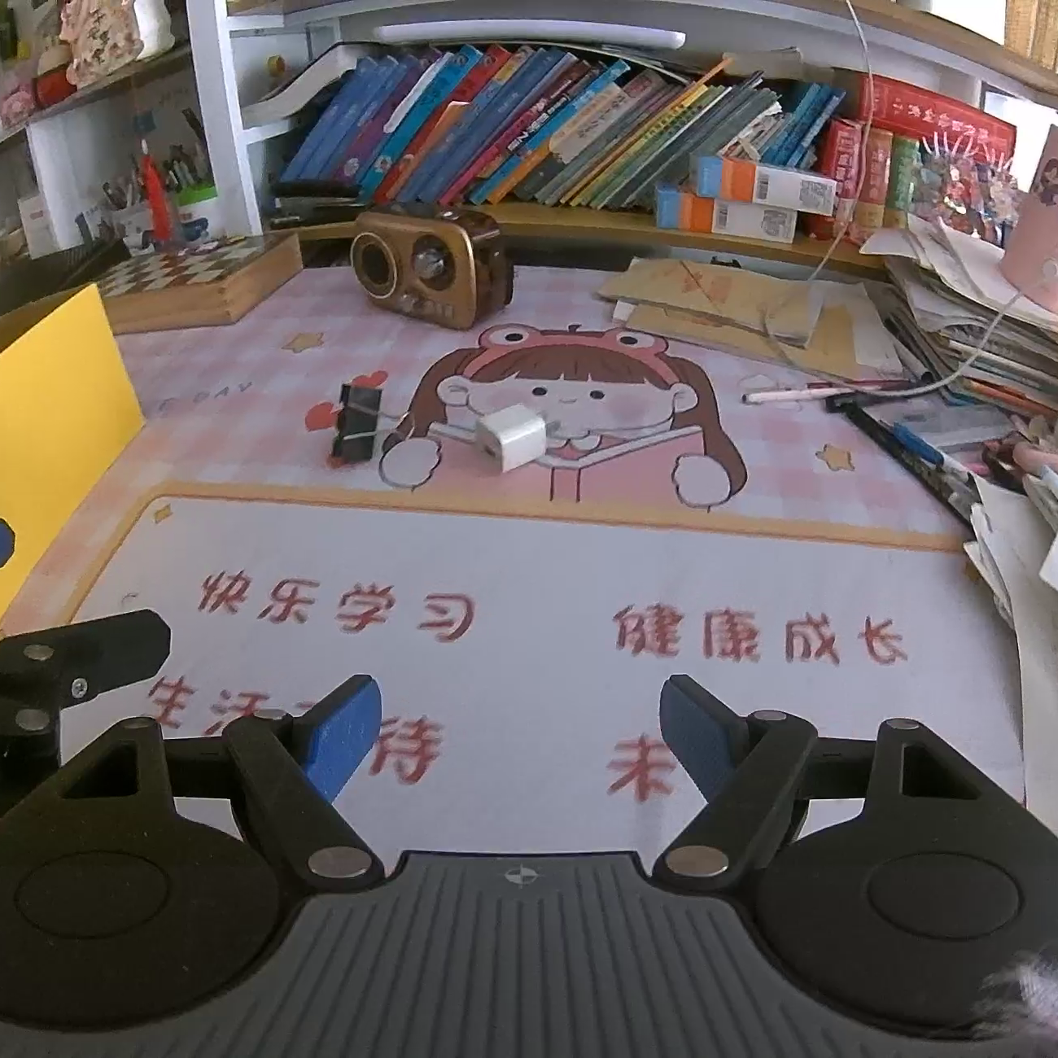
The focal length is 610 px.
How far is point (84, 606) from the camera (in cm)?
26.3
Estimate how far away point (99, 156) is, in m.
0.668
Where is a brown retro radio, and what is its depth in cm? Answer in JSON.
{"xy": [426, 264], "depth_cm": 41.6}
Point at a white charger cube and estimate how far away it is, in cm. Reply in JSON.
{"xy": [510, 438], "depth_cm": 31.0}
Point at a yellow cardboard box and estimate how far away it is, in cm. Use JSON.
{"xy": [2, 423], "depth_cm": 24.6}
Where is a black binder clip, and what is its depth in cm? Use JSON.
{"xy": [356, 423], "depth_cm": 32.0}
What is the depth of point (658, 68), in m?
0.456
